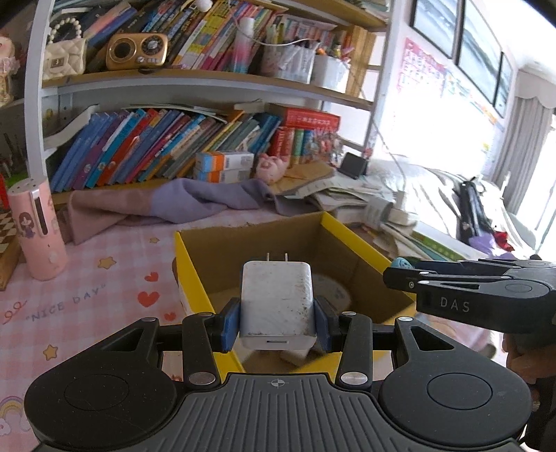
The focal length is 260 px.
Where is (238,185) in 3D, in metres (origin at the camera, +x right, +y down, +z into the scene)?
(-0.105, -0.139, 0.651)

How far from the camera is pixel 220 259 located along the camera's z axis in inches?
13.87

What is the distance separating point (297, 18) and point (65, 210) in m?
0.768

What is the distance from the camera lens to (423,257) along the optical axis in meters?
0.499

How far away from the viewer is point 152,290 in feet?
1.182

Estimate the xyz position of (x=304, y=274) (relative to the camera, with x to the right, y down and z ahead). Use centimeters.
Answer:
(1.4, 2.0, 14.5)

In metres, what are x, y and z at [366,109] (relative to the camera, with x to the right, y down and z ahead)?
(0.288, -0.428, 0.745)

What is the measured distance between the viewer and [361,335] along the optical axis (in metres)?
0.081

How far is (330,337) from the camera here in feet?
0.314

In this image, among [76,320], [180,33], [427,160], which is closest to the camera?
[76,320]

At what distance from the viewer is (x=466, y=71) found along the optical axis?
1.198 meters

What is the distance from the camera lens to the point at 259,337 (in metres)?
0.122

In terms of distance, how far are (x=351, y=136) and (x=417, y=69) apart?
743 mm

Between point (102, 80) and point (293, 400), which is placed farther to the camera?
point (102, 80)

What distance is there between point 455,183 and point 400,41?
3.355ft

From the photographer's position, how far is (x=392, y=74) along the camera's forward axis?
1.021 meters

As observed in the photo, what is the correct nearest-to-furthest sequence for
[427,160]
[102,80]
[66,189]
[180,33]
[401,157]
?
[102,80]
[180,33]
[66,189]
[401,157]
[427,160]

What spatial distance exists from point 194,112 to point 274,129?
24.1 cm

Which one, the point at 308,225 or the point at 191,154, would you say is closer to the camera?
the point at 308,225

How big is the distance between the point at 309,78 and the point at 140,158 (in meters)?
0.473

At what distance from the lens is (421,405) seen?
45mm

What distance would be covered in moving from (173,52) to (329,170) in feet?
1.684

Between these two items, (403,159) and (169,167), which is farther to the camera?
(403,159)
